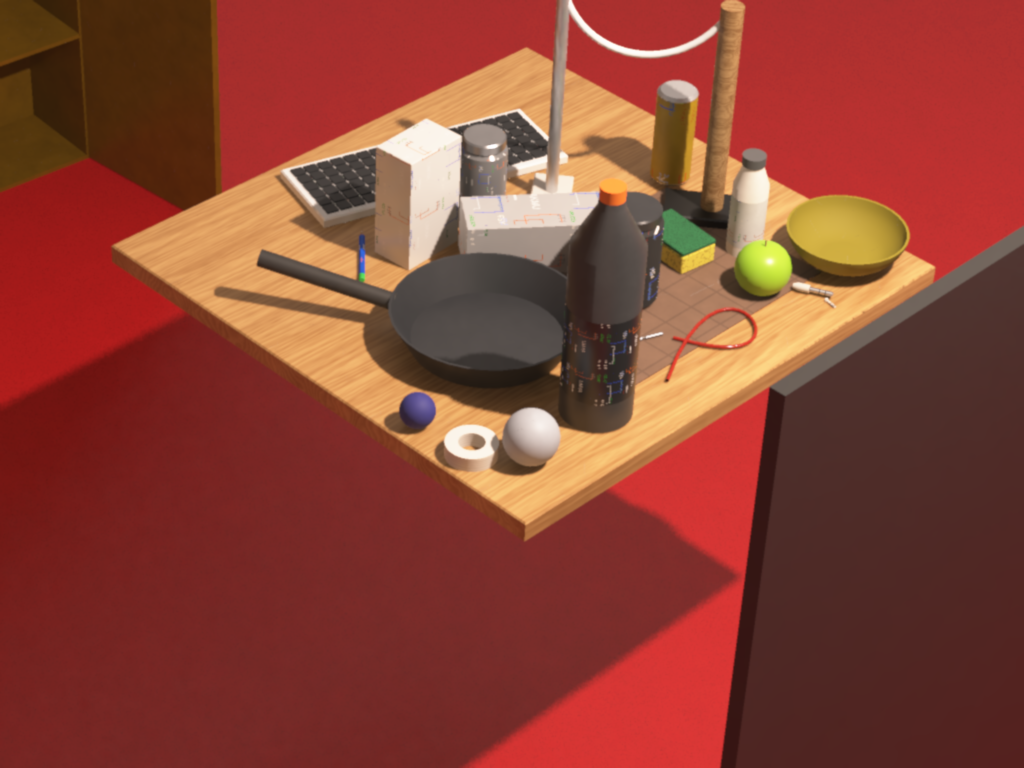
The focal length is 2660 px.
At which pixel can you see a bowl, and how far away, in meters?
(847, 234), 3.405 meters

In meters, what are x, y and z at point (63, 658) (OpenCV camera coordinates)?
(-0.651, 0.399, 3.858)

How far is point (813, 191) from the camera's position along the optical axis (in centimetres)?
493.4

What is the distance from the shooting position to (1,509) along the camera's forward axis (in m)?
4.115

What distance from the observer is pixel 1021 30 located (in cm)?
544.9

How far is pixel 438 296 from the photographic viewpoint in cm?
325.2

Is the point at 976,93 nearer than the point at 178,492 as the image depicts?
No

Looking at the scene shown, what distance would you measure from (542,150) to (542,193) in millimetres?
105

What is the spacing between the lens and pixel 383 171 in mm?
3258

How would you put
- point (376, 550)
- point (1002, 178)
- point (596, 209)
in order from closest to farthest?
point (596, 209) → point (376, 550) → point (1002, 178)

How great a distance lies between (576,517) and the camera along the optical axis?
4160 mm

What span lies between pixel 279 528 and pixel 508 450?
1182 mm

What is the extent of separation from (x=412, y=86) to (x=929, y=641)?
238.6 cm

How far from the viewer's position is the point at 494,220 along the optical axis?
129.00 inches

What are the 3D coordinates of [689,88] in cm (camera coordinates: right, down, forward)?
(22.9, -38.1, 342.8)

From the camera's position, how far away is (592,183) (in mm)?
3489

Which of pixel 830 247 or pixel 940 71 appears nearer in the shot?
pixel 830 247

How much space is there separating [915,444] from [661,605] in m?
1.268
